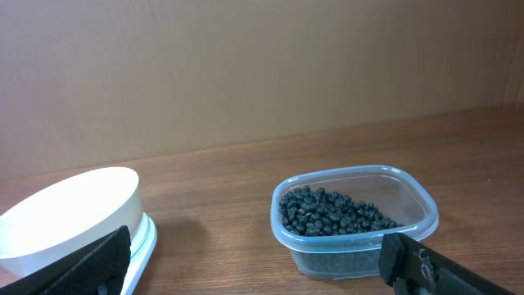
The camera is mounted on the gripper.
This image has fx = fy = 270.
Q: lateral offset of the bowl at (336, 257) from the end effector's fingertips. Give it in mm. Around 71 mm to the right.
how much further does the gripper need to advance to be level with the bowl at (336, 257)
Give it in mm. Still 111 mm.
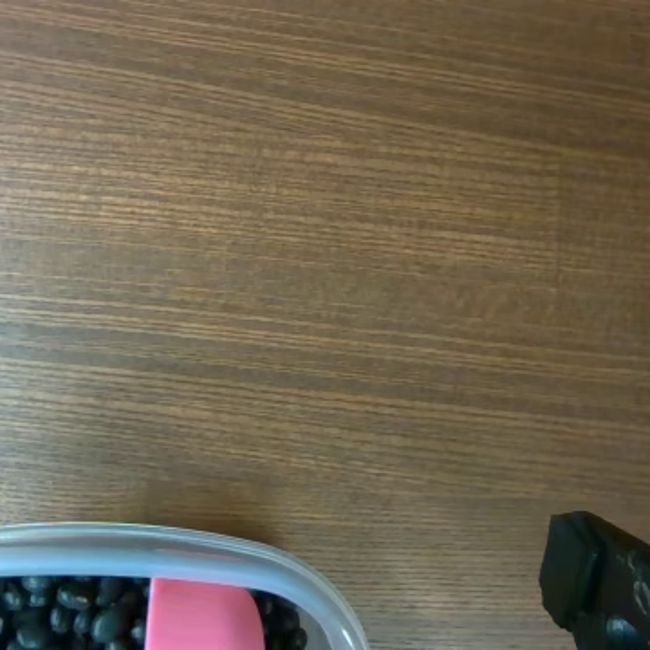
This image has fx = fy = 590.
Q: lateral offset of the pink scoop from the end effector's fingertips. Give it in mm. Around 23 mm to the left.
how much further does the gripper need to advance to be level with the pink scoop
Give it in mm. Still 48 mm.
